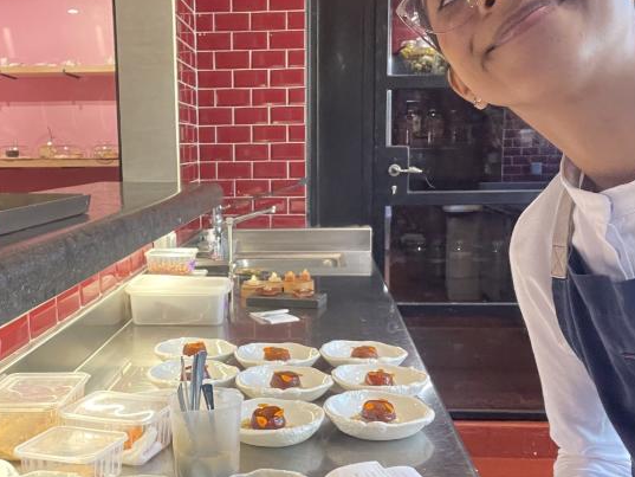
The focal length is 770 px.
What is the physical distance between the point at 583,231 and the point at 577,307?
131mm

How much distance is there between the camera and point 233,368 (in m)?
1.97

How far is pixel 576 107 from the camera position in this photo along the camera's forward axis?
1218 millimetres

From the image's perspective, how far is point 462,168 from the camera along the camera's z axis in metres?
4.47

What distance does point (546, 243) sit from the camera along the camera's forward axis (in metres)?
1.45

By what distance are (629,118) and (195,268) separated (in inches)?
82.6

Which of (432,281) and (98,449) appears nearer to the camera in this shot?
(98,449)

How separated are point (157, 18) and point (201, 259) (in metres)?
1.05

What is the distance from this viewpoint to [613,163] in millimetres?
1293

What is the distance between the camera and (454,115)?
4.43 meters

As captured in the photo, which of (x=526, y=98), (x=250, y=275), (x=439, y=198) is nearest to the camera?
(x=526, y=98)

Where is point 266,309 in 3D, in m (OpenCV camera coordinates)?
(-0.19, 0.26, 2.78)

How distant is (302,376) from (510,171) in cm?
287

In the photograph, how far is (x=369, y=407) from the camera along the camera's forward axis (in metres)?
1.66

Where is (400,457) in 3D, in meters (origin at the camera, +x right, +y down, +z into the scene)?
(0.16, 0.43, 1.53)

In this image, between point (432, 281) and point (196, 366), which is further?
point (432, 281)

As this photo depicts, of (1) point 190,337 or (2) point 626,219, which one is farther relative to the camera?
(1) point 190,337

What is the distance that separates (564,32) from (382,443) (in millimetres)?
877

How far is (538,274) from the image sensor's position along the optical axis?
4.77 ft

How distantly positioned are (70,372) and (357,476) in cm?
81

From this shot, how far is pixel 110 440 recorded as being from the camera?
1331 mm

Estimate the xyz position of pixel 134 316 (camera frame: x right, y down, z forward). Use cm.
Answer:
(-60, 26, 249)

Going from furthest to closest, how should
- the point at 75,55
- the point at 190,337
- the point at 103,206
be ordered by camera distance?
the point at 75,55 > the point at 190,337 > the point at 103,206
